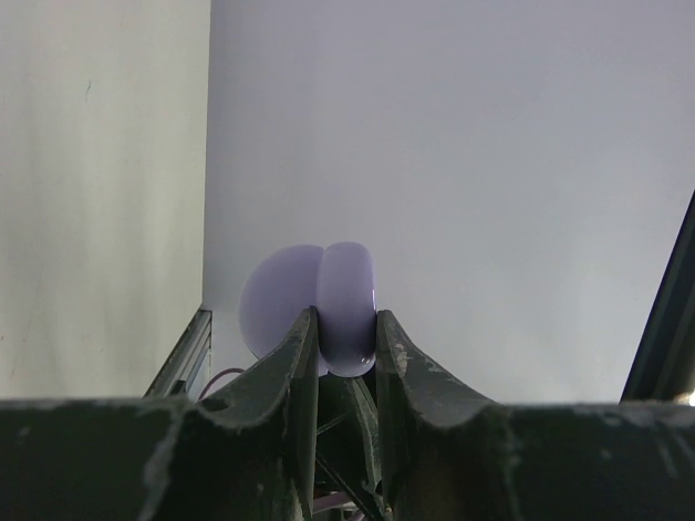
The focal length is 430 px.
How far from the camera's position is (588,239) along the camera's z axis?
0.811 m

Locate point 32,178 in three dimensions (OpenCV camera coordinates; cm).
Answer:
(-17.7, -4.6, 24.3)

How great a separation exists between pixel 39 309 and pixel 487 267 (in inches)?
28.19

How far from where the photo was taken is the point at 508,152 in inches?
29.77

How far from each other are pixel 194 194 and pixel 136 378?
278 mm

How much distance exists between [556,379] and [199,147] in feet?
2.692

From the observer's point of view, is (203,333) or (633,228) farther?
(633,228)

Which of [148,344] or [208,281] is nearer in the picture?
[148,344]

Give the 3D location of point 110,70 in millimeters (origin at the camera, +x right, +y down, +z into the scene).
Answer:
(-178, -143, 323)

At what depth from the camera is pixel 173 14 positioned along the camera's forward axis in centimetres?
45.1

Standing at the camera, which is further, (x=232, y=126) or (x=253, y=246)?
(x=253, y=246)

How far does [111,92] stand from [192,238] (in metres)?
0.323

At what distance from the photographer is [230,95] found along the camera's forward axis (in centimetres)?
70.6

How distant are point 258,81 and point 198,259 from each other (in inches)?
12.04

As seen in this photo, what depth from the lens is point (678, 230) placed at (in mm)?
819

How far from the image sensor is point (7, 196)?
224 mm

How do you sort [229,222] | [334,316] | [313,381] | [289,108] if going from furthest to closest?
[229,222]
[289,108]
[334,316]
[313,381]

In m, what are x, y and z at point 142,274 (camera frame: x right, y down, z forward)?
(-0.208, 0.015, 0.439)

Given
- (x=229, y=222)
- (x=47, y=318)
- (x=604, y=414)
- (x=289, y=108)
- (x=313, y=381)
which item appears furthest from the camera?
(x=229, y=222)

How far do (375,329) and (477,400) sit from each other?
0.196 ft

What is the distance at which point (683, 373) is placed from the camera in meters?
2.157

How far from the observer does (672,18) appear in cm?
70.9

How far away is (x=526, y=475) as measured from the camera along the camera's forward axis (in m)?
0.031
